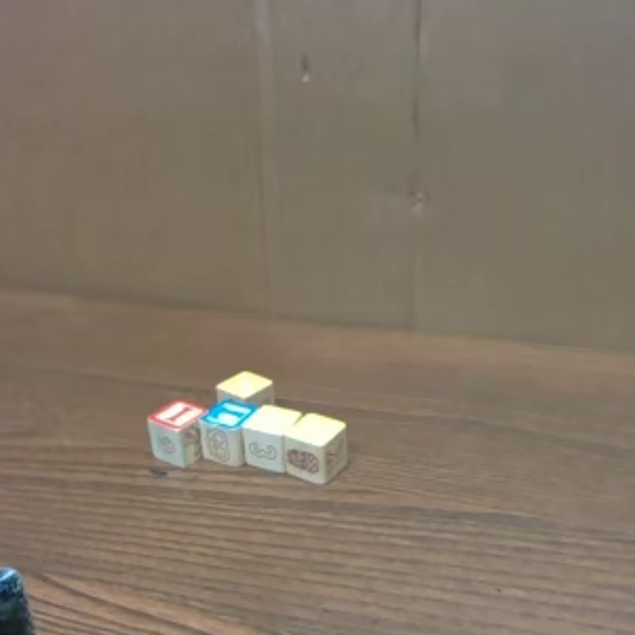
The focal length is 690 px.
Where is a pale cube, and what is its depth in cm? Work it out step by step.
Pixel: (317, 444)
Endpoints: (316, 414), (316, 484)
Size in pixels = 484 - 414 = 70 px
Real size ~ 4.4 cm
Depth = focal length * real size / size in pixels = 690 * 4.4 / 70 = 43.4 cm
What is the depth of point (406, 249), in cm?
62.1
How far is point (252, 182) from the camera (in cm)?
64.4
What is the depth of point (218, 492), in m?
0.42
